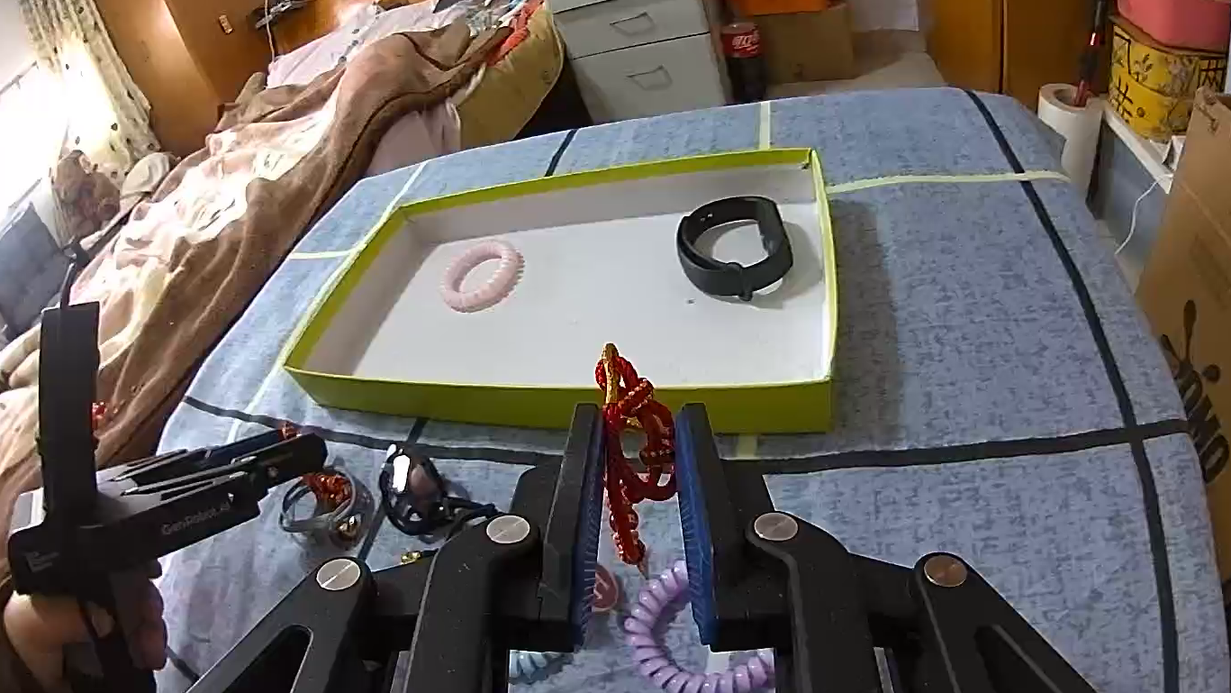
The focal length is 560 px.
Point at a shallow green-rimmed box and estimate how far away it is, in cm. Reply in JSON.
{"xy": [375, 343], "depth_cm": 30.8}
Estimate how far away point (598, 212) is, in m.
0.330
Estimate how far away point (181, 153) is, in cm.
195.6
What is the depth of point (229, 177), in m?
1.057
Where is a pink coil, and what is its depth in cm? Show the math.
Pixel: (466, 302)
Opposite edges: (447, 304), (514, 248)
Apparent size = sqrt((514 - 447)^2 + (304 - 248)^2) = 87 px
Real size: about 5.1 cm
Distance from the camera = focal length * real size / apparent size = 560 * 5.1 / 87 = 32.8 cm
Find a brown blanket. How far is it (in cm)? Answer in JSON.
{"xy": [195, 253], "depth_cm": 67.4}
